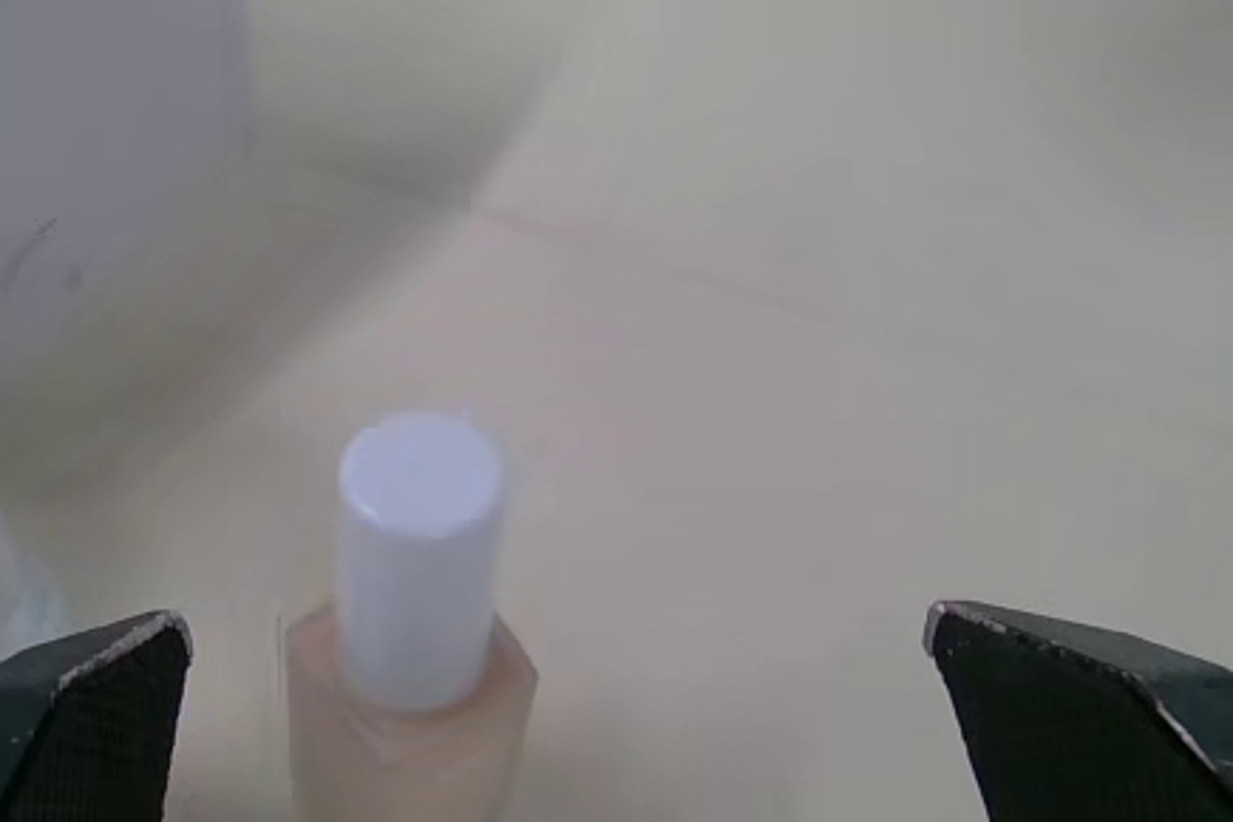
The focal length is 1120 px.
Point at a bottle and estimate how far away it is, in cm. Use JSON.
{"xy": [409, 678], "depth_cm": 16.6}
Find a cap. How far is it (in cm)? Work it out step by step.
Location: (420, 474)
Edges: (337, 558), (490, 564)
Span in the image = sqrt((490 - 337)**2 + (564 - 558)**2) = 153 px
Physical span ~ 2.1 cm
Depth = focal length * physical span / span in the image = 1120 * 2.1 / 153 = 15.4 cm
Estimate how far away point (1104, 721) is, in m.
0.076
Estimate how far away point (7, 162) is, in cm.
26.5
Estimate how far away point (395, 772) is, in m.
0.178
